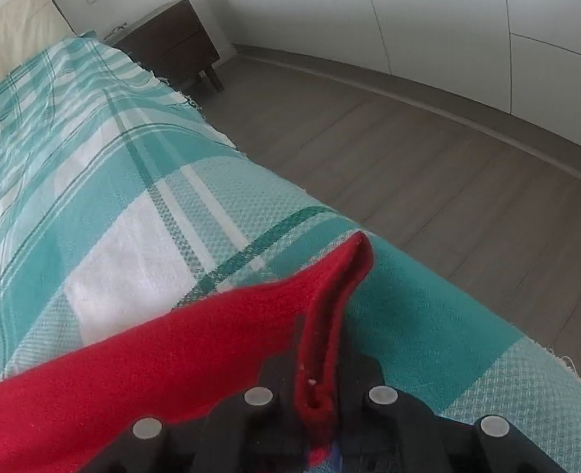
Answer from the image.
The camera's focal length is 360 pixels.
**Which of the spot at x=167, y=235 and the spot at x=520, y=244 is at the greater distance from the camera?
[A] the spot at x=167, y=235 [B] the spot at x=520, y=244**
B

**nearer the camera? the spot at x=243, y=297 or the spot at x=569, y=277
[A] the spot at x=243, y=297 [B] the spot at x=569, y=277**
A

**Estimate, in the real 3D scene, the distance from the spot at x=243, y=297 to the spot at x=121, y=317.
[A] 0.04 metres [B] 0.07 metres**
B

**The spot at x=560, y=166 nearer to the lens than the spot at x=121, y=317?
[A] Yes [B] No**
B

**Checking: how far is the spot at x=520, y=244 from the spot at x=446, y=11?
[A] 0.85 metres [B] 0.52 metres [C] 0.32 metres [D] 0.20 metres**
B

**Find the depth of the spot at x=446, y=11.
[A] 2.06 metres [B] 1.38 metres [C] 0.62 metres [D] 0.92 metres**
C

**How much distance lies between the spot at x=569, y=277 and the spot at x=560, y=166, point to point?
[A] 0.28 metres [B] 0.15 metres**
A

